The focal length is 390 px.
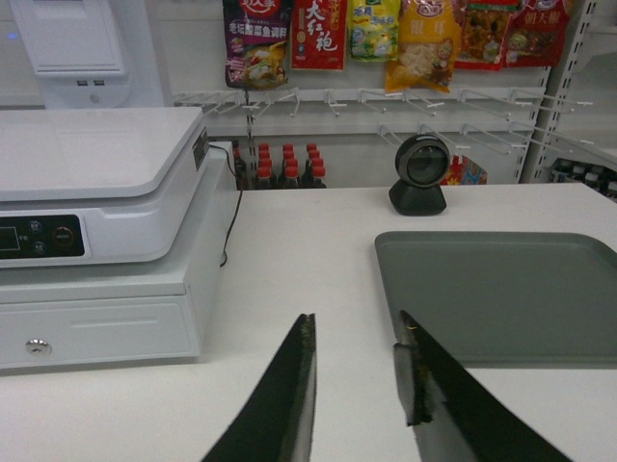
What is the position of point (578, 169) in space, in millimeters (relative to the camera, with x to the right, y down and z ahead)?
(795, -213, 1178)

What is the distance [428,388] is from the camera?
7.9 cm

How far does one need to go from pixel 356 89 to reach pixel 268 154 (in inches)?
12.41

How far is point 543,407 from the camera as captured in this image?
0.361m

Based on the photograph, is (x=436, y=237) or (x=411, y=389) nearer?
(x=411, y=389)

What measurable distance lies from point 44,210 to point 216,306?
21.8cm

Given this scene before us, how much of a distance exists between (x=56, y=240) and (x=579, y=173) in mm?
1342

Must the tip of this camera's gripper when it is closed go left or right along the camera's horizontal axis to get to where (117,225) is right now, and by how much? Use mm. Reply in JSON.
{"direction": "left", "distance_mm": 174}

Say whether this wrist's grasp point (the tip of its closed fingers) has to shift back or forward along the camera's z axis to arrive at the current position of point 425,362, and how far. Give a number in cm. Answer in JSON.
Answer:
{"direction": "back", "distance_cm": 2.1}

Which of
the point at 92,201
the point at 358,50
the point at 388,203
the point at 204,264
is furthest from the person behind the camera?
the point at 358,50

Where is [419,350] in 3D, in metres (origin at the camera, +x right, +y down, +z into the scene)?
(0.021, 0.024, 0.082)

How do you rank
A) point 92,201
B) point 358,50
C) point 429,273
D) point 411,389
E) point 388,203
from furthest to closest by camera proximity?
point 358,50, point 388,203, point 429,273, point 92,201, point 411,389

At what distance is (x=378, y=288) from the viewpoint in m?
0.510

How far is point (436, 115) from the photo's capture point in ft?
3.842

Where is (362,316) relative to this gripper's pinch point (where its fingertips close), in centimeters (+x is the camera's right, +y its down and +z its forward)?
(4.5, 6.9, 36.4)

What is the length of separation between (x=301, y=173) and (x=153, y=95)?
556 millimetres

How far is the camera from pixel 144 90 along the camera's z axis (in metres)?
0.604

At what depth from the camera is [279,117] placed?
113.3 cm

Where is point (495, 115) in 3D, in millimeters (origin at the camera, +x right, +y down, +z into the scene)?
(543, -380, 1188)

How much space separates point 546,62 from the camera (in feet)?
3.542

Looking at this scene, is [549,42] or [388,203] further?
[549,42]

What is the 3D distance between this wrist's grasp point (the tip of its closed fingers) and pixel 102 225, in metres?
0.287

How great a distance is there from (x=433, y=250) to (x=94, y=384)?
1.496ft

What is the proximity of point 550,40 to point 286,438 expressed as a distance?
130.2 centimetres

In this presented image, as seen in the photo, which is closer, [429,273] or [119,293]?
[119,293]

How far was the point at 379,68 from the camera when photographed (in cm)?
109.2

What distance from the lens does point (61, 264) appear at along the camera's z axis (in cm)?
32.5
